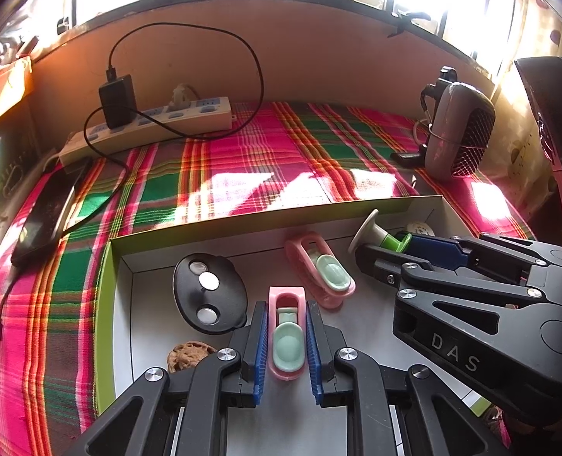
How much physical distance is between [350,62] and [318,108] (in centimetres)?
11.6

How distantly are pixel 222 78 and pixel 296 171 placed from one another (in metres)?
0.25

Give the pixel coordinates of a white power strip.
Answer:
[149, 126]

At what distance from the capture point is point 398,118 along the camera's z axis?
1.342ft

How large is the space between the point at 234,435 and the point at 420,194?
26.5 centimetres

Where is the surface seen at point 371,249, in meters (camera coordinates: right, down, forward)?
(0.053, 0.012, 0.132)

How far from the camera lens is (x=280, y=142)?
0.27 meters

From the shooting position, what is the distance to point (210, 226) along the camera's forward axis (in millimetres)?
126

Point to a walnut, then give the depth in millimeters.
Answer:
(187,355), 83 millimeters

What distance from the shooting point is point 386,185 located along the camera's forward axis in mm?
225

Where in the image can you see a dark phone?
(45, 220)

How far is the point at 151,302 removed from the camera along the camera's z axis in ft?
0.40

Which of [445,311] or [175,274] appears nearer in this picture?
[445,311]

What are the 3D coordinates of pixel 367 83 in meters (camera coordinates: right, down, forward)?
(0.163, -0.284, 0.379)

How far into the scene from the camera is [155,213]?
173 millimetres

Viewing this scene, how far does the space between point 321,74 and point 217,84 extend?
0.18 metres

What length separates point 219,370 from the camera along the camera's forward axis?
65 mm

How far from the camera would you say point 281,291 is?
11.5 centimetres

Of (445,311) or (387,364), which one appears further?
(387,364)

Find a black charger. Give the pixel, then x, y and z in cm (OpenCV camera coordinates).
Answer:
(116, 98), at (-20.8, -17.0, 21.7)

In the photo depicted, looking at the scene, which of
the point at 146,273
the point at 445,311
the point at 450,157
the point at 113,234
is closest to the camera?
the point at 445,311
